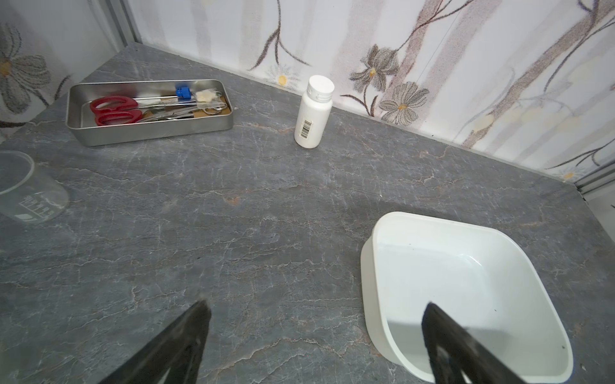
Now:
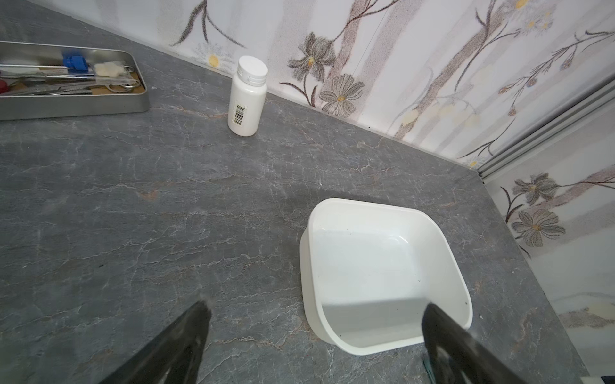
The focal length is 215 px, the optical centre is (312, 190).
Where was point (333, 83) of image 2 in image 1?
[395, 91]
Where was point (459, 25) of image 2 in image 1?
[553, 16]
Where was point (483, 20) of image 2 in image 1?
[589, 6]
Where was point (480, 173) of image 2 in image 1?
[580, 187]
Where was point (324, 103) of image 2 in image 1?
[384, 112]
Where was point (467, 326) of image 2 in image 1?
[565, 377]
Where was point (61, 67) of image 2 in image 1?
[174, 96]
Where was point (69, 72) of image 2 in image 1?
[179, 100]
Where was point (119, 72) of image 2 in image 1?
[213, 97]
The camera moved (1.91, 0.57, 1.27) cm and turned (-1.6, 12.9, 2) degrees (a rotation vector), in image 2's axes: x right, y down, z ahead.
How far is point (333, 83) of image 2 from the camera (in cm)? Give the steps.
In image 1: (395, 91)
Lens distortion: small, but non-square pixels can throw off triangulation
Depth by eye ≈ 48.6 cm
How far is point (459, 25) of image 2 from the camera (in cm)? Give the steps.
In image 1: (553, 16)
Lens distortion: small, but non-square pixels can throw off triangulation
Depth by eye ≈ 42.1 cm
